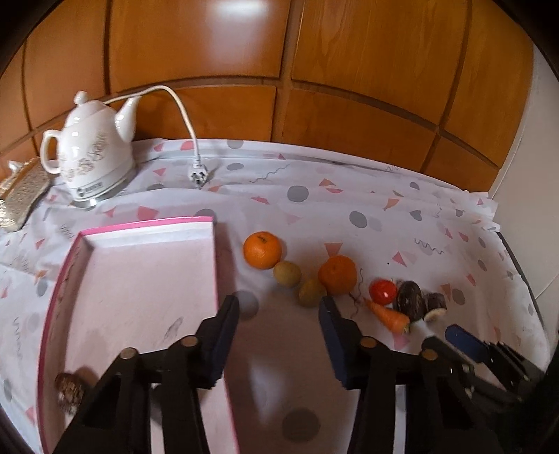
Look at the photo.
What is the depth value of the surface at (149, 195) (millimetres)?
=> 253
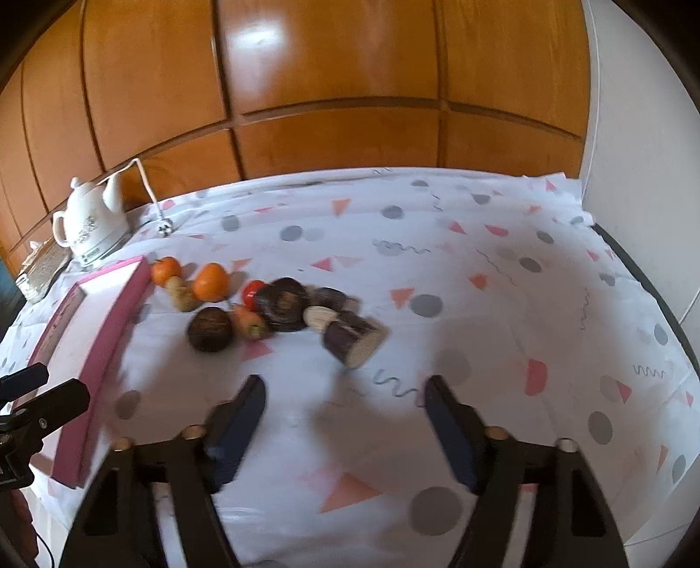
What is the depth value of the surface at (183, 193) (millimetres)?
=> 471
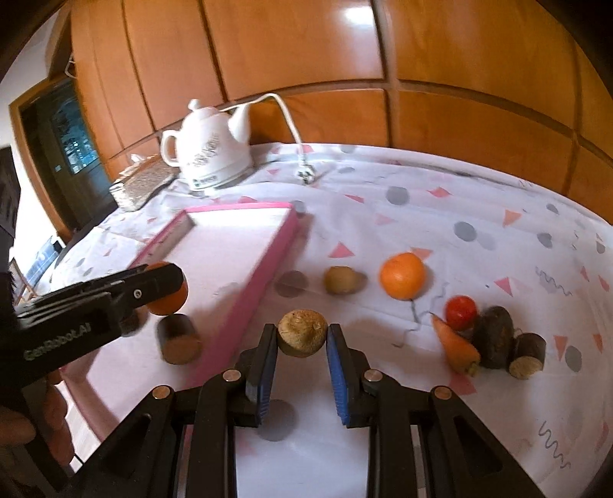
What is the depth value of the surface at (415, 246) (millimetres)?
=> 230
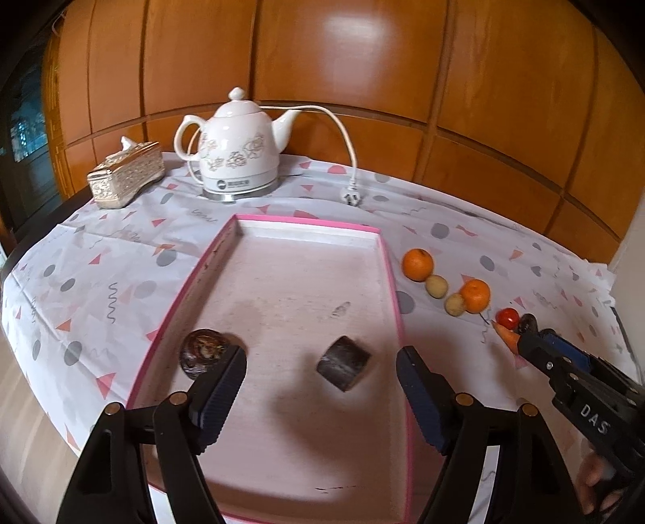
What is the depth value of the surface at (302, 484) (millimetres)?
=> 121
